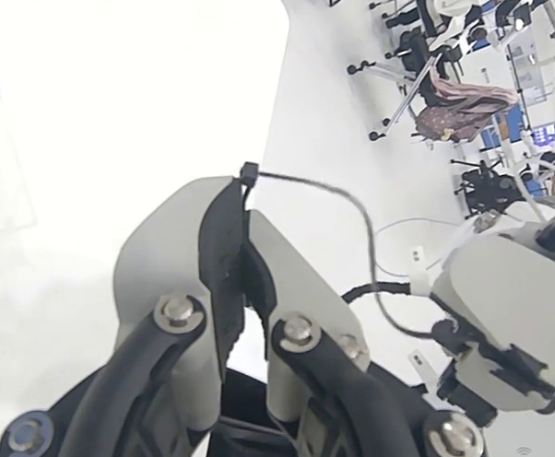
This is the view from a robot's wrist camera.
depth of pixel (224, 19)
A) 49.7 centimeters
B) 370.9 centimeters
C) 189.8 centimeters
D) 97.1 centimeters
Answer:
A
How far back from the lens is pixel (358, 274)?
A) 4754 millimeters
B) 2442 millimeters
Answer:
B
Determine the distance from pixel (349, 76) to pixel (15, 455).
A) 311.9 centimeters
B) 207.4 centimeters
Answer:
A
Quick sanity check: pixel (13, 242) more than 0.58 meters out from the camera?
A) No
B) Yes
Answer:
A
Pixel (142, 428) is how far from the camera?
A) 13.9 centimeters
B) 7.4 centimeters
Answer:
B
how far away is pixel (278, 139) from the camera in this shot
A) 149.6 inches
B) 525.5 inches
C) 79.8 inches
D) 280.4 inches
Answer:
C
